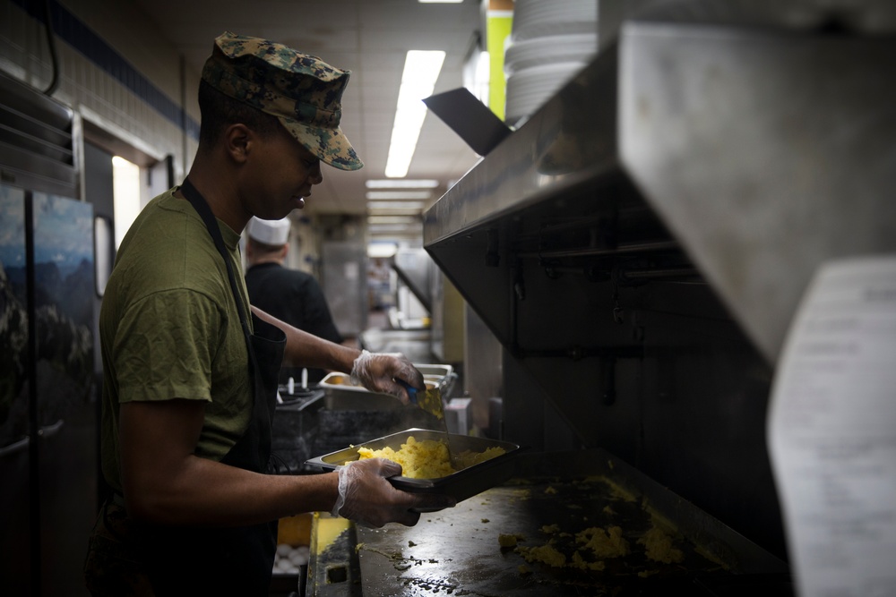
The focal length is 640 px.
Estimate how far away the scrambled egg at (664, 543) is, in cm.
155.1
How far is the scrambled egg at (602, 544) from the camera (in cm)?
161.6
